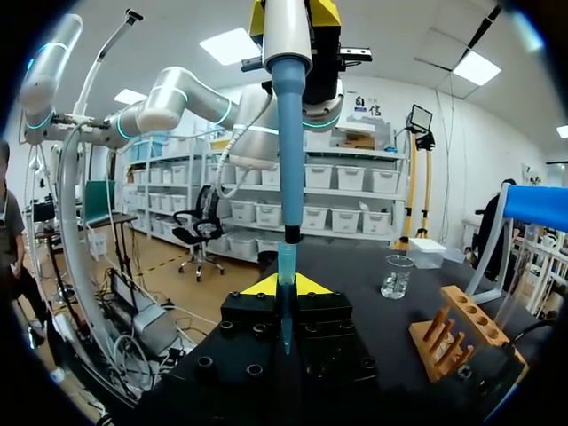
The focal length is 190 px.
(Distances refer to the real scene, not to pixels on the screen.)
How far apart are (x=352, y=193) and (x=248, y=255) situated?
131.8cm

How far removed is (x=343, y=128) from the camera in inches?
69.70

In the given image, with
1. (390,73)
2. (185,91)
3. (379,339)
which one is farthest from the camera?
(390,73)

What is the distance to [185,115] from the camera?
2.791 meters

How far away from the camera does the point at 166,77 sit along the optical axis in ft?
1.078

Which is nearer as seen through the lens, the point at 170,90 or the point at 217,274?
the point at 170,90

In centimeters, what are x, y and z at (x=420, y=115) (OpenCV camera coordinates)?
(124.1, -85.7, 127.2)

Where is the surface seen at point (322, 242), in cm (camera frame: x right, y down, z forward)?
(40.3, 40.8, 211.6)

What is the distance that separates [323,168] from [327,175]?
7.8 centimetres

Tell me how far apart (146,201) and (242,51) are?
8.987ft

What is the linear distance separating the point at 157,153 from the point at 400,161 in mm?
3758

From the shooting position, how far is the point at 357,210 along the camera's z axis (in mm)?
1704

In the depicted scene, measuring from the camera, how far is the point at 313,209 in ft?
6.005

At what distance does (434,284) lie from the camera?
34.2cm

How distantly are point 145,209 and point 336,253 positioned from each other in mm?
3494

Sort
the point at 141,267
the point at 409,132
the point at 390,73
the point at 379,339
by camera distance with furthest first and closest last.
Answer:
the point at 390,73
the point at 141,267
the point at 409,132
the point at 379,339

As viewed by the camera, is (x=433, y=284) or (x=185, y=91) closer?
(x=433, y=284)

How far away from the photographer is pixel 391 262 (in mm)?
330

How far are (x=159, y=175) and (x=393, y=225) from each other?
11.251 ft

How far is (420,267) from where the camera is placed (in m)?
0.447

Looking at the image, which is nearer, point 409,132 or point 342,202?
point 409,132

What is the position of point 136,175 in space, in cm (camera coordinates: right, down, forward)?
(-291.3, -61.7, 269.2)

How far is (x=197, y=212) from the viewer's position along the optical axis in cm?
197.4
